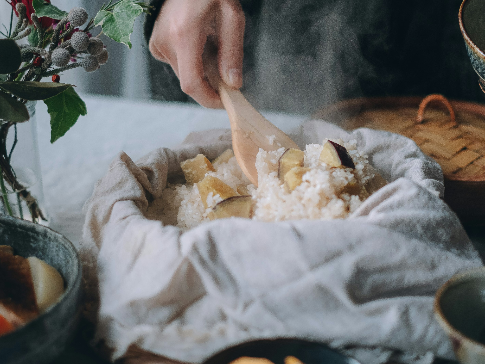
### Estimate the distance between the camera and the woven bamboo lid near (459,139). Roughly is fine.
53 cm.

